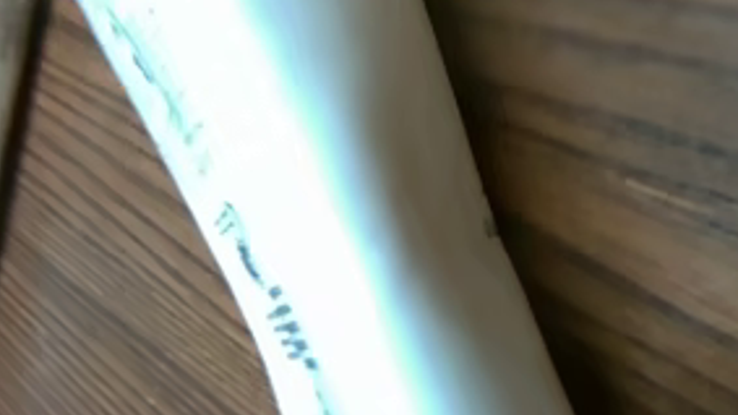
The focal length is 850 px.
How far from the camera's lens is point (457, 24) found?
123 millimetres

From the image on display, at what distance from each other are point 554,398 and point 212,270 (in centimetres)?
8.5

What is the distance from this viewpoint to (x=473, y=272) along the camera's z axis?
4.15 inches

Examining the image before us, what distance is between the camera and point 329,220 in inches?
4.03

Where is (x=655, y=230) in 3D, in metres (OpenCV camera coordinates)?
(0.037, 0.003, 0.105)

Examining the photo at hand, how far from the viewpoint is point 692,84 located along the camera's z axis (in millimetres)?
100

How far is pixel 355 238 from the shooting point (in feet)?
0.335

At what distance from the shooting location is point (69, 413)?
22.1 cm

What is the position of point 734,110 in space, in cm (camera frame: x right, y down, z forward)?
(4.3, -1.1, 9.7)

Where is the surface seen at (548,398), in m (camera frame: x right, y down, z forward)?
(0.023, 0.024, 0.106)

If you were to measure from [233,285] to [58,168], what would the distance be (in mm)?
109

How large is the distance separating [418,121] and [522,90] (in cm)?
1.9

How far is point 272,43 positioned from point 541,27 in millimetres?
37

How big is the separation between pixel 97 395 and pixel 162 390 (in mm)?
29

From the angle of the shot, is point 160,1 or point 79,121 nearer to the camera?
point 160,1

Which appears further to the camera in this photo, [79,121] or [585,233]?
[79,121]

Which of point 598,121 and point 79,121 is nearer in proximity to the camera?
point 598,121

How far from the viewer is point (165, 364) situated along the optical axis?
0.615 ft

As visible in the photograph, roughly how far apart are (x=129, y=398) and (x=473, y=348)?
0.398 ft

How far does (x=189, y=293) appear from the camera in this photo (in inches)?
7.01

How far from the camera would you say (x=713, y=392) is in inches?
4.02
